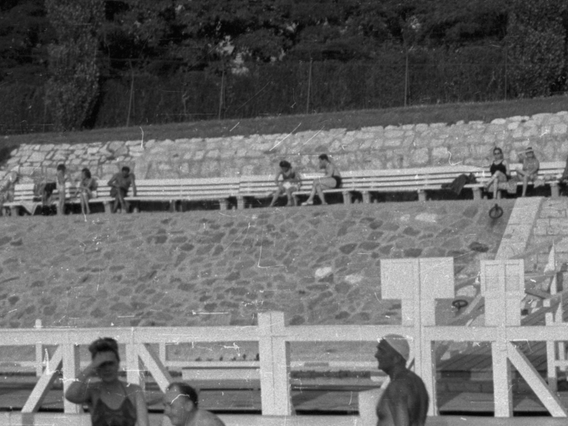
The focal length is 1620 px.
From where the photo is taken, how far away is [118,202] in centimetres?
3130

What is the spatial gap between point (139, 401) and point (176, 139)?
1133 inches

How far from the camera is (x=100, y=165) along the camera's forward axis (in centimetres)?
3668

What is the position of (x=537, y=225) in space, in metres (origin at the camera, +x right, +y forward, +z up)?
(4.12, 26.46, -0.20)

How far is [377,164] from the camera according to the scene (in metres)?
33.7

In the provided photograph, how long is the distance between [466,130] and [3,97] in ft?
47.1

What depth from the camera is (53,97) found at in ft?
138

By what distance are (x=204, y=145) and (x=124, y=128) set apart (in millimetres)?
4482

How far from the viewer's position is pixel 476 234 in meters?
26.6

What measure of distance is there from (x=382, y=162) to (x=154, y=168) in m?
5.62

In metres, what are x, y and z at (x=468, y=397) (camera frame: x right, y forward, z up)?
(1.87, 16.54, -1.87)

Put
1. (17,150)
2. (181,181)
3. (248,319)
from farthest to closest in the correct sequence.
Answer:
(17,150), (181,181), (248,319)

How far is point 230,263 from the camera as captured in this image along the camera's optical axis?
27.2 metres

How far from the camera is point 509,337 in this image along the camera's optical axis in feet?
47.5

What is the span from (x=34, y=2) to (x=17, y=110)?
4.48m

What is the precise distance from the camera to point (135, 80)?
42751 millimetres

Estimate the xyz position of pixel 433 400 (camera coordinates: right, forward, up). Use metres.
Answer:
(1.39, 15.04, -1.73)

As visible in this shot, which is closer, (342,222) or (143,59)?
(342,222)

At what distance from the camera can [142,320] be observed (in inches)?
1031

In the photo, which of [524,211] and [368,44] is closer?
[524,211]

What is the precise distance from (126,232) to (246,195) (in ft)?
10.1

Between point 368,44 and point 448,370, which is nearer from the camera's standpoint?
point 448,370

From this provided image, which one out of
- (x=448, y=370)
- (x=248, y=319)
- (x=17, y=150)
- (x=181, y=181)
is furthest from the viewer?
(x=17, y=150)
